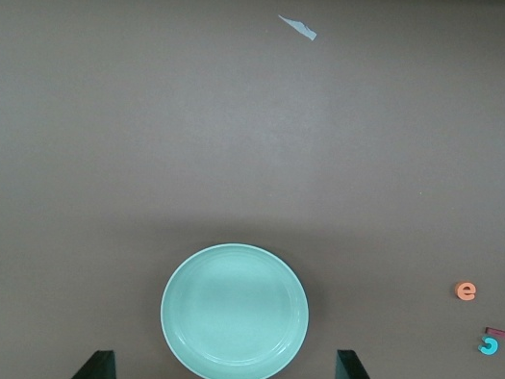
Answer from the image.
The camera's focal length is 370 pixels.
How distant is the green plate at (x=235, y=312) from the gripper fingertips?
36.2 cm
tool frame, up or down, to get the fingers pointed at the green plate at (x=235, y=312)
down
